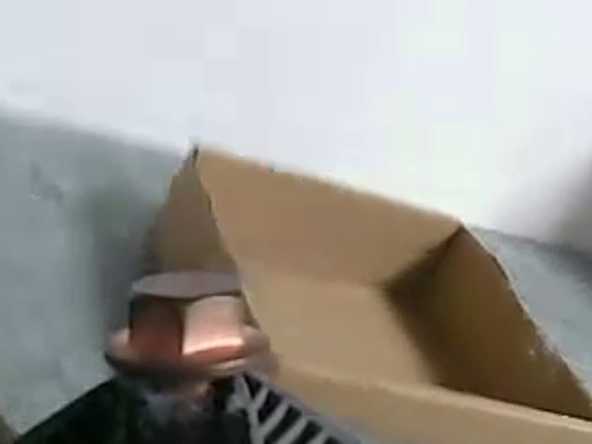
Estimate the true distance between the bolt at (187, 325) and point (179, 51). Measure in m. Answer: Approx. 0.411 metres
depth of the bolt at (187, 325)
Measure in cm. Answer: Approx. 11.3 centimetres
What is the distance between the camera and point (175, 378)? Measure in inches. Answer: Approx. 4.5 inches
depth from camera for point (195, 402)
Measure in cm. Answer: Approx. 11.5 centimetres
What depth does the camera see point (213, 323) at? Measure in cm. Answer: Approx. 11.4 centimetres
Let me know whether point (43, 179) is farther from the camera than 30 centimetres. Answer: Yes
